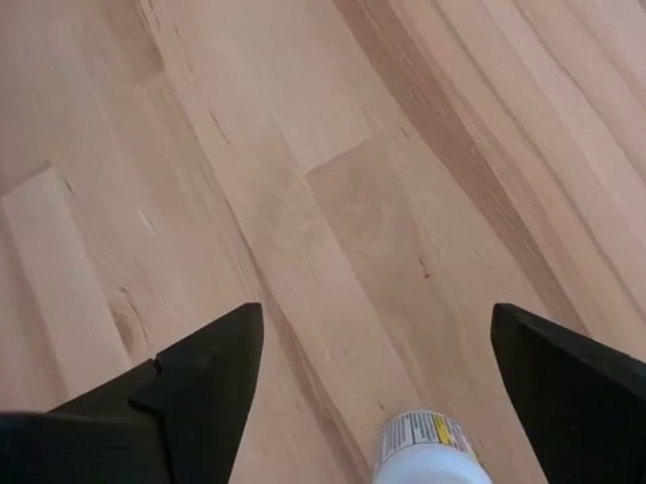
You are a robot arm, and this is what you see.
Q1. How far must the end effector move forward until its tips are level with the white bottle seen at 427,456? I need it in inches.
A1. The approach depth from the fingertips to the white bottle seen at 427,456 is about 1.2 in.

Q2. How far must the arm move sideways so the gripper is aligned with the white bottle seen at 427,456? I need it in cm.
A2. To line the gripper up with the white bottle seen at 427,456, it needs to move 2.1 cm to the right.

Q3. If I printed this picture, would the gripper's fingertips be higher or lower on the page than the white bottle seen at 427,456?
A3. The gripper's fingertips are higher in the picture.

